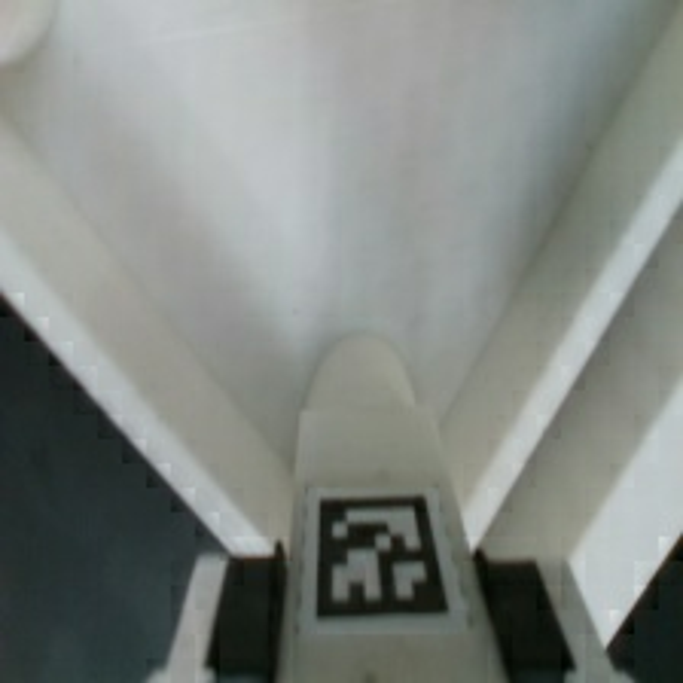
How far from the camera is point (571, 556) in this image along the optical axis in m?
0.131

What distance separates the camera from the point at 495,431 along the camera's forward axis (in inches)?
4.69

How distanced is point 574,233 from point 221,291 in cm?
9.3

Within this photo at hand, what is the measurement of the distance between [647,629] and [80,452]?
18.5cm

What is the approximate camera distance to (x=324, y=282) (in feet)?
0.437

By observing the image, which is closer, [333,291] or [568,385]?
[568,385]

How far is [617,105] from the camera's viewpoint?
0.417 feet

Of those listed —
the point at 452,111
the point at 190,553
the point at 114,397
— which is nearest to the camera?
the point at 114,397

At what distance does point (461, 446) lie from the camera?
12.9cm

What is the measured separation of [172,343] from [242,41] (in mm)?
47

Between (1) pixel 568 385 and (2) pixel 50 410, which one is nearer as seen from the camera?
(1) pixel 568 385

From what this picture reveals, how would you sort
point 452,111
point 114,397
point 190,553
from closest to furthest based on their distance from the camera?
1. point 114,397
2. point 452,111
3. point 190,553

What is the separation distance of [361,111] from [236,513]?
0.065m

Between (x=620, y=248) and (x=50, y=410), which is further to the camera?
(x=50, y=410)

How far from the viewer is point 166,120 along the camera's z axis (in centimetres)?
12.3

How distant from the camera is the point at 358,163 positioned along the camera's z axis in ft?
0.418

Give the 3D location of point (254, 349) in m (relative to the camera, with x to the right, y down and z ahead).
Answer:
(-0.026, 0.002, 0.135)

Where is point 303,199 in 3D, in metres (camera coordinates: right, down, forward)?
(-0.012, -0.021, 0.129)

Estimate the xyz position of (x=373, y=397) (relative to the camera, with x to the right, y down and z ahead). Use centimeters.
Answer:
(0.7, 0.9, 11.8)

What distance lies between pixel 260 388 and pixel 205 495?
29mm

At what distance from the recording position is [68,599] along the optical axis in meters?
0.152

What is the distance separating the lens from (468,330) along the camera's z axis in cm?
13.7
